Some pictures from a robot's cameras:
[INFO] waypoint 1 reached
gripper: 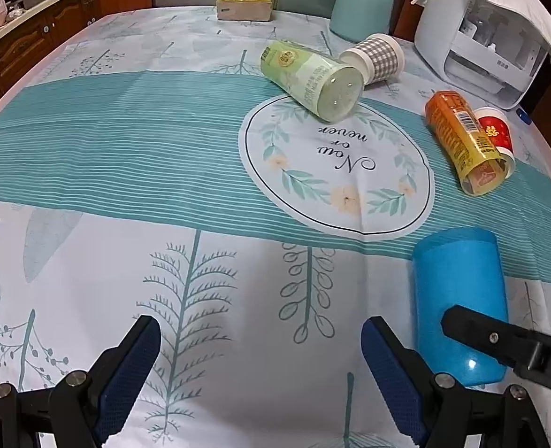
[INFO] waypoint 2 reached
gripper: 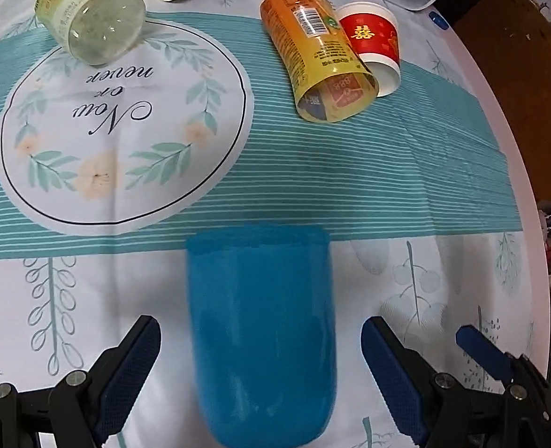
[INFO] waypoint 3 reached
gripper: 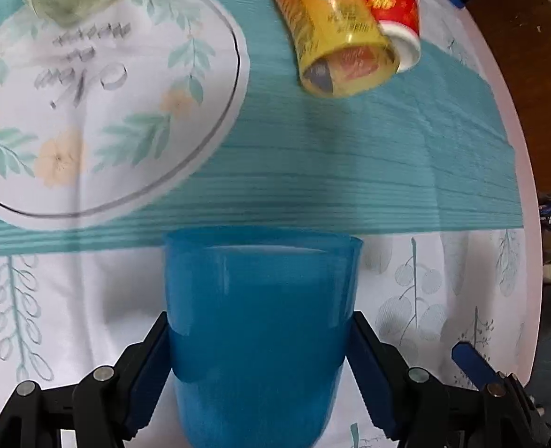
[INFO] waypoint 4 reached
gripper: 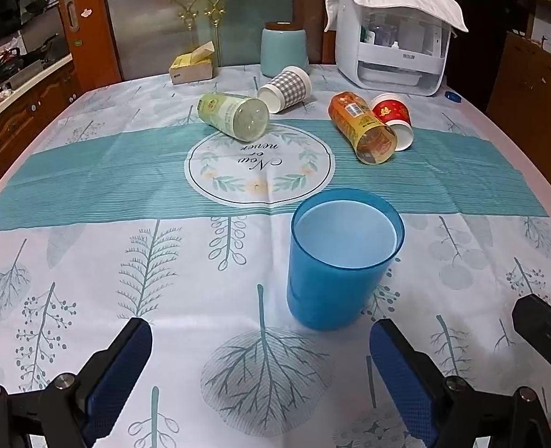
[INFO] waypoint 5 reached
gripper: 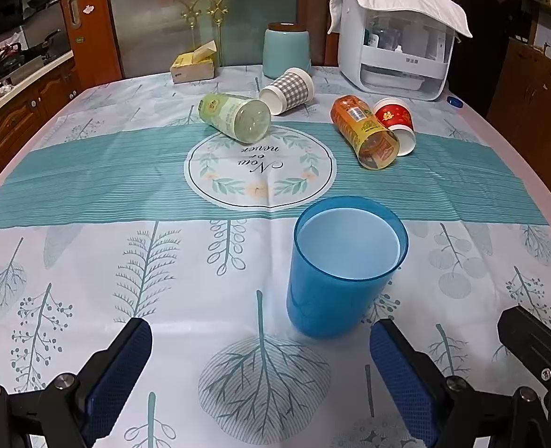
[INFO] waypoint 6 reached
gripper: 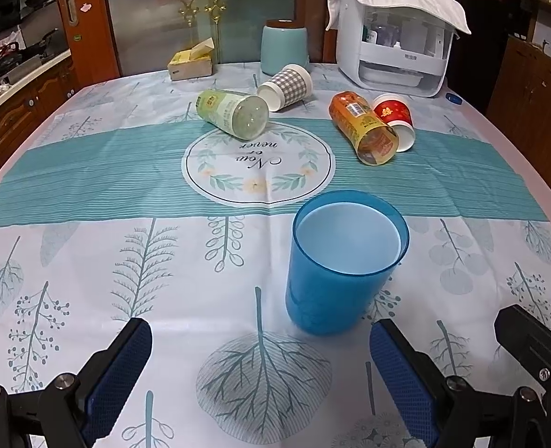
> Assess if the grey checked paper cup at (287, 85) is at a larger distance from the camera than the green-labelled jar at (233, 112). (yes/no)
yes
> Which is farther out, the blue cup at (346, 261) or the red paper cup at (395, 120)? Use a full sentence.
Of the blue cup at (346, 261) and the red paper cup at (395, 120), the more distant from the viewpoint is the red paper cup.
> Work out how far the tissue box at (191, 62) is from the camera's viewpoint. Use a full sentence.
From where the picture was taken, the tissue box at (191, 62) is about 59 centimeters away.
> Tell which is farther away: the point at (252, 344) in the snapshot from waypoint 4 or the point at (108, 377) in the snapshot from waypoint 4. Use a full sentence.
Between the point at (252, 344) in the snapshot from waypoint 4 and the point at (108, 377) in the snapshot from waypoint 4, the one lying at greater depth is the point at (252, 344) in the snapshot from waypoint 4.
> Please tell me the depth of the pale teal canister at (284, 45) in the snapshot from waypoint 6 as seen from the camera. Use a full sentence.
The pale teal canister at (284, 45) in the snapshot from waypoint 6 lies at roughly 55 centimeters from the camera.
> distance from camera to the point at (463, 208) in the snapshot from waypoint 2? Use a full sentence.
Looking through the camera, the point at (463, 208) in the snapshot from waypoint 2 is about 26 centimeters away.
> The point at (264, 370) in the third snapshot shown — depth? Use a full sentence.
Measured from the camera, the point at (264, 370) in the third snapshot shown is 8 centimeters away.
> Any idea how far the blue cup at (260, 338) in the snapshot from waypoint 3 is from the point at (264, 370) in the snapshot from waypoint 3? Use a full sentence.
Measured in 3D, the distance from the blue cup at (260, 338) in the snapshot from waypoint 3 to the point at (264, 370) in the snapshot from waypoint 3 is 1 centimeter.
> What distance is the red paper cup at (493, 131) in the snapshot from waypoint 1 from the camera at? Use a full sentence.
As far as I can tell, the red paper cup at (493, 131) in the snapshot from waypoint 1 is 27 centimeters from the camera.
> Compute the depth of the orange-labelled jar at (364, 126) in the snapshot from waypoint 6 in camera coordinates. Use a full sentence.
The photo places the orange-labelled jar at (364, 126) in the snapshot from waypoint 6 at a depth of 35 centimeters.
